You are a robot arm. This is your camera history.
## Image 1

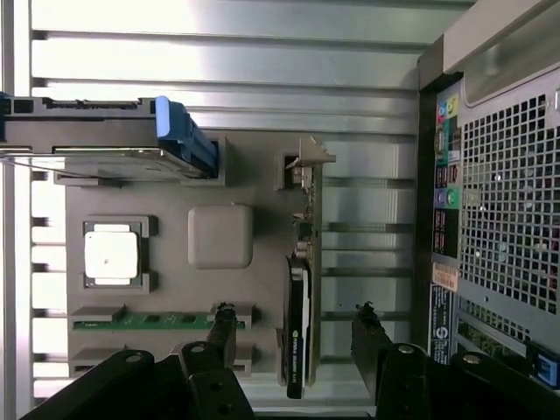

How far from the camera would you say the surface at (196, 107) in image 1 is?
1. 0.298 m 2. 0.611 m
1

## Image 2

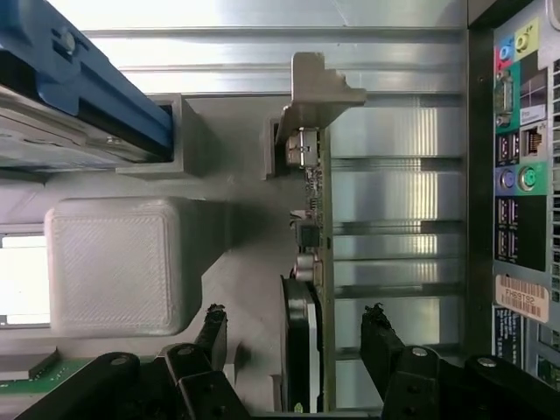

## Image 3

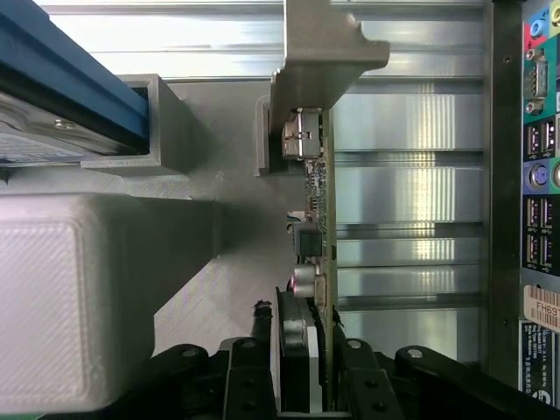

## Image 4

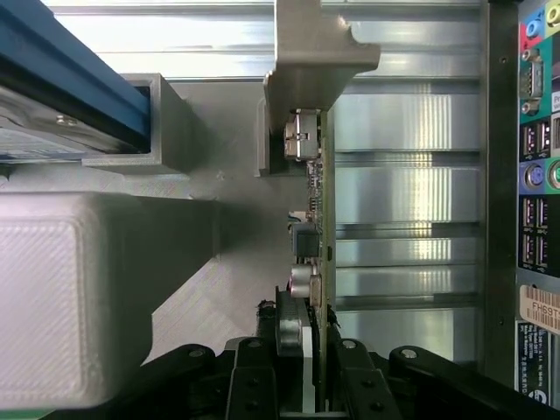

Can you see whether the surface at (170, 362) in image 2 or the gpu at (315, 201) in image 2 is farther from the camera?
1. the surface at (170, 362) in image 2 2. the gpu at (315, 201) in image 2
2

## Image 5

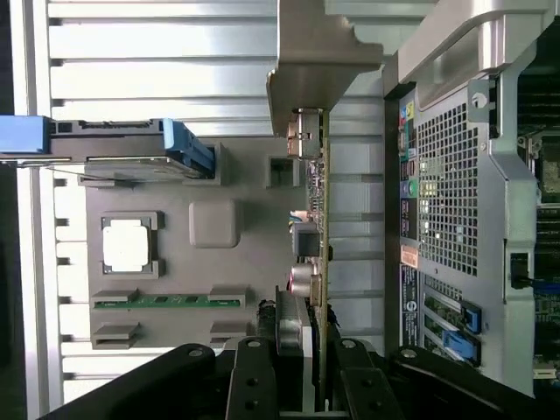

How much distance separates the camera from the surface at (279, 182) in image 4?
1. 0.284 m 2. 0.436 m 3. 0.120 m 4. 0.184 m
4

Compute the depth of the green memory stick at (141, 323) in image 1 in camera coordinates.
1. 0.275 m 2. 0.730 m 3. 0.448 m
1

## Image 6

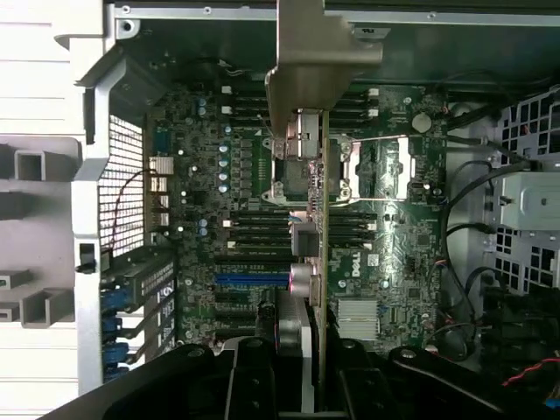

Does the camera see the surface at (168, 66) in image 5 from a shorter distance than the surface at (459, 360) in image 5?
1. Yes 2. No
2

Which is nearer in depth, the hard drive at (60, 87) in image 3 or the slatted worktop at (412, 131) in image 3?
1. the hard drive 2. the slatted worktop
1

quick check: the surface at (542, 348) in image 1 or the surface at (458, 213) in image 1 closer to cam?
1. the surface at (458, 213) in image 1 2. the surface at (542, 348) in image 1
2

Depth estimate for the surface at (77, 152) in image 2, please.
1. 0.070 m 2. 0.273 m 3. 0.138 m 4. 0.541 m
3

